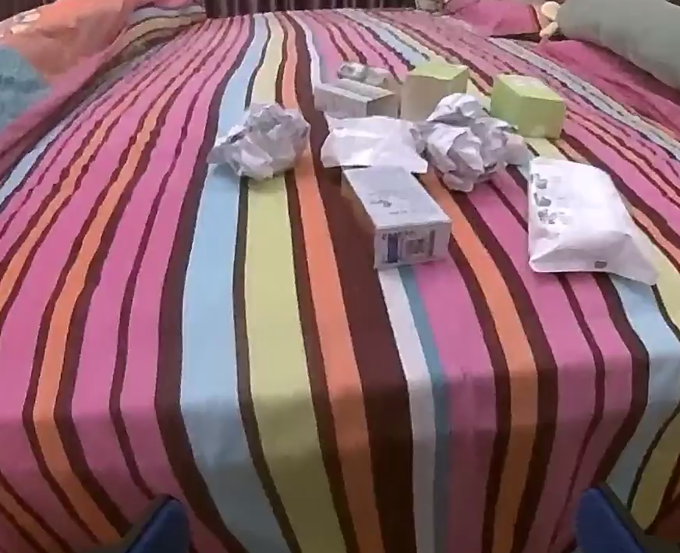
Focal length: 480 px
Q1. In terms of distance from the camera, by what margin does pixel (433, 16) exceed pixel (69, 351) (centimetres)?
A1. About 106.3cm.

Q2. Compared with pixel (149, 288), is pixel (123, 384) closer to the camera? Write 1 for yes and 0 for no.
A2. 1

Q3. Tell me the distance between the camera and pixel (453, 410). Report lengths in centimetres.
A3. About 23.7cm.

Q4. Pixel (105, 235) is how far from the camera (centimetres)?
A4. About 34.1cm.

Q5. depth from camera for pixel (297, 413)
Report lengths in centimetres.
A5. About 23.2cm.

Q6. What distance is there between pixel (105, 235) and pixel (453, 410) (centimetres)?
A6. About 28.2cm.

